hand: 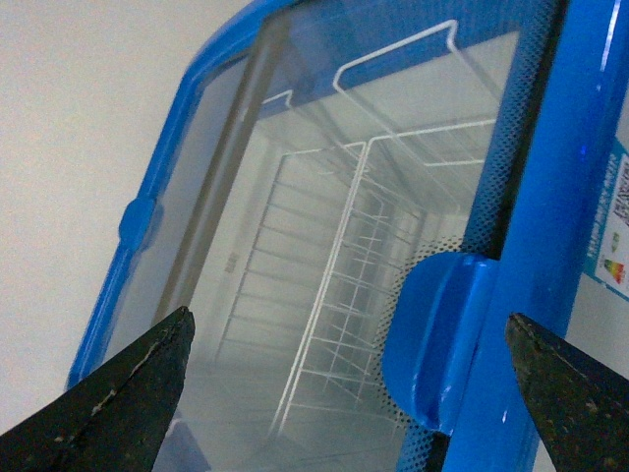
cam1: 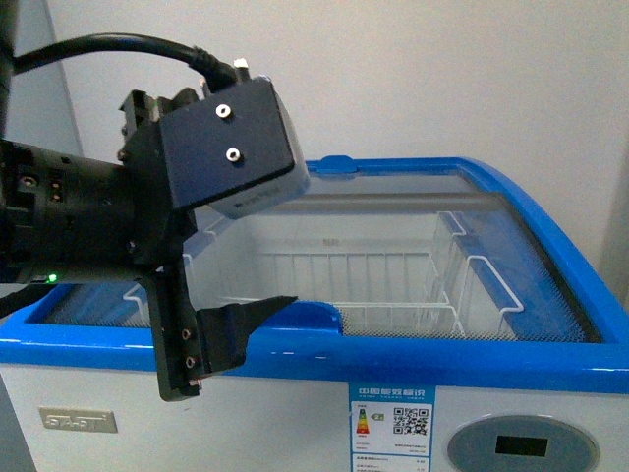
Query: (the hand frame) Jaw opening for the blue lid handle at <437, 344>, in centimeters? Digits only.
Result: 3.6
